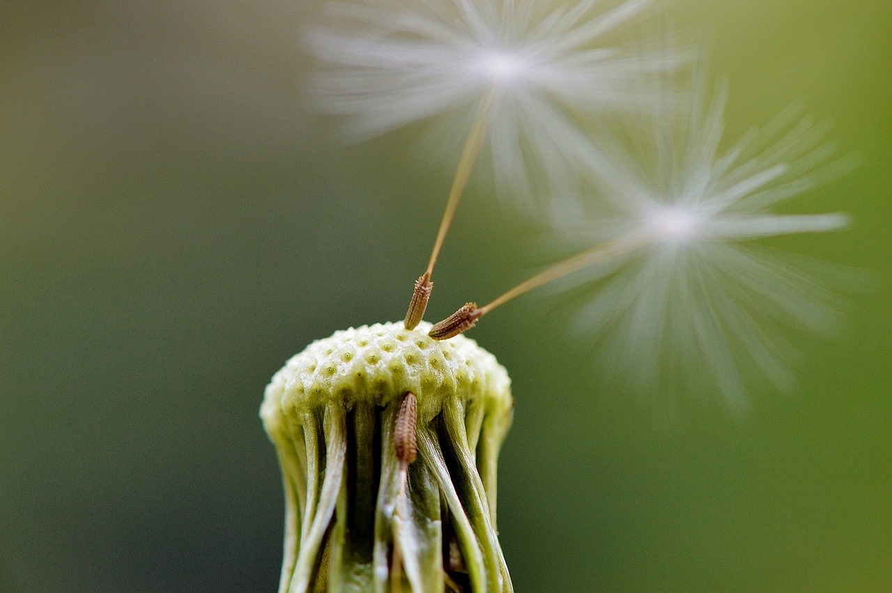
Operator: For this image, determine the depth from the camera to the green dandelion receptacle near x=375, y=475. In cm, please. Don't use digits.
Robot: four centimetres
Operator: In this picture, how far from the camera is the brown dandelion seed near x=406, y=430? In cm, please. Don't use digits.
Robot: four centimetres
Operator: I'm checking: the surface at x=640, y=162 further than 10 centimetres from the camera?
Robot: no
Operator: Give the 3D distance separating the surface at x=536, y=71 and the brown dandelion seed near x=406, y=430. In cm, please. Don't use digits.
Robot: three centimetres
